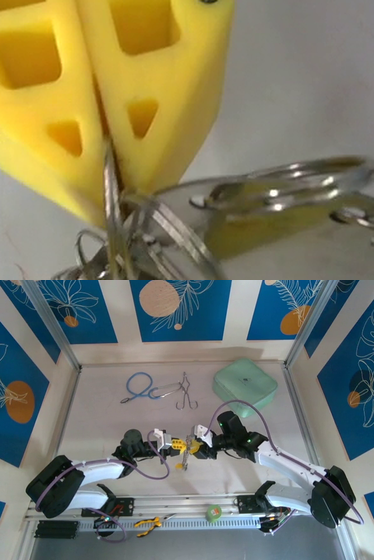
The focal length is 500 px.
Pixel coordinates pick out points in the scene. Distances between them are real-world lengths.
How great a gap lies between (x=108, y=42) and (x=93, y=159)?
19mm

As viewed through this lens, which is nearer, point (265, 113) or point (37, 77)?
point (37, 77)

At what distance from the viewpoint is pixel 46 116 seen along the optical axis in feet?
0.244

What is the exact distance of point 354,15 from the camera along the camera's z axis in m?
0.358

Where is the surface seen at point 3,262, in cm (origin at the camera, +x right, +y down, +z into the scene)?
(-9.8, 6.6, 25.6)

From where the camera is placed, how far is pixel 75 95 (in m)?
0.075

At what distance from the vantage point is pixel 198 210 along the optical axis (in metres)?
0.081

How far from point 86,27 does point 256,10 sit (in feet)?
0.980

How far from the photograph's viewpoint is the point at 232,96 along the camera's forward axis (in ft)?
1.047

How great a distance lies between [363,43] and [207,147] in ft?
0.429

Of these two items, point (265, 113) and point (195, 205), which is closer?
point (195, 205)

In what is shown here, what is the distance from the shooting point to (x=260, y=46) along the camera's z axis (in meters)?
0.342

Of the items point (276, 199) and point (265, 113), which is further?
point (265, 113)

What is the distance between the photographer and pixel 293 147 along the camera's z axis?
299mm

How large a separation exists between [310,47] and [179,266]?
286mm

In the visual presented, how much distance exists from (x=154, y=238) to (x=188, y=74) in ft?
0.087

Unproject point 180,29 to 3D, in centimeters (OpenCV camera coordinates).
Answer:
(-0.1, -1.8, 8.1)

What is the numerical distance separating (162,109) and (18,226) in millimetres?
216

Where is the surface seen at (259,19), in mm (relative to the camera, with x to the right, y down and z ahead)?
(49, -84, 356)

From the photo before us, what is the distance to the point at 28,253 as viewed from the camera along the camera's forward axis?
25.9cm

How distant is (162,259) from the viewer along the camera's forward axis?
0.259ft
